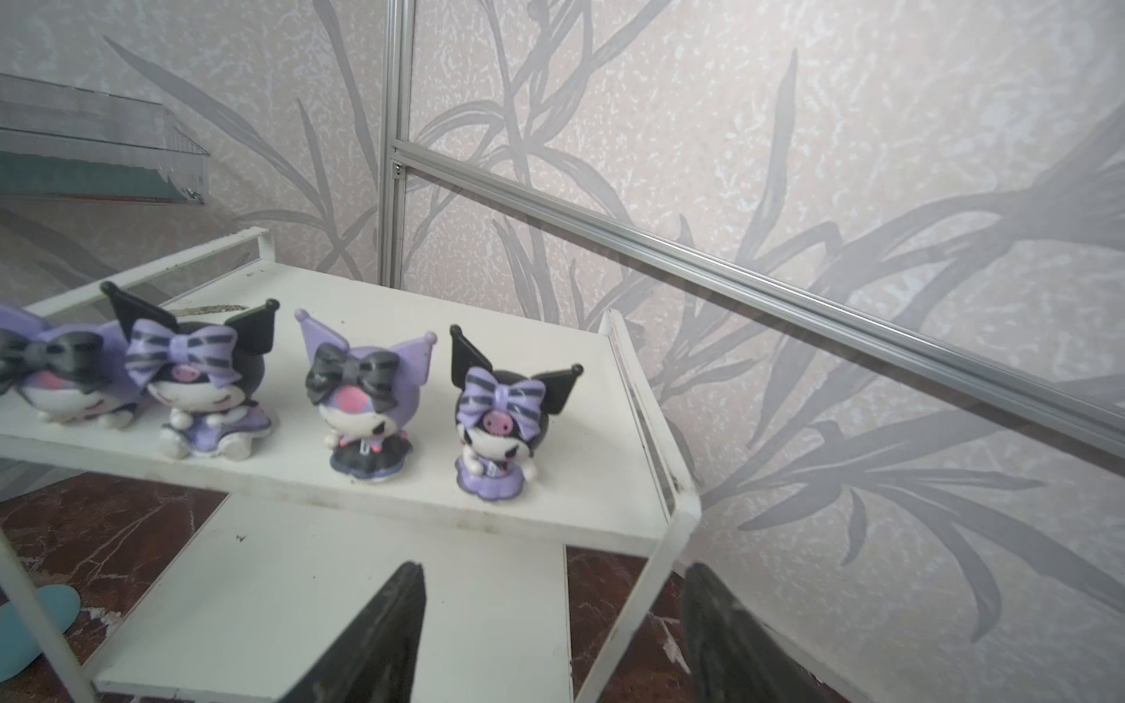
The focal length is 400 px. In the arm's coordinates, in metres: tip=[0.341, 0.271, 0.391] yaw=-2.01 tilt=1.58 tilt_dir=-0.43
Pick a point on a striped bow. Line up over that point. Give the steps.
Striped bow: pixel (201, 350)
Going straight down, the gripper lands at: (511, 695)
Offset right in the picture ≈ -0.120 m
Offset up in the picture ≈ 0.061 m
Picture right, in the arm's axes = (cos(yaw), sin(yaw)) = (cos(-2.01), sin(-2.01)) = (-0.425, -0.905)
Picture up, in the arm's axes = (-sin(yaw), cos(yaw)) = (0.905, -0.425)
Move = offset right * picture right + offset up * picture up = -0.120 * (-0.425, -0.905) + 0.061 * (0.905, -0.425) = (0.106, 0.083) m
Target = tip + move = (0.341, 0.271) + (0.106, 0.083) = (0.447, 0.354) m
Distance to move = sqrt(0.106^2 + 0.083^2) = 0.135 m
Lined up already (within 0.02 m)? 0.135 >= 0.02, so no
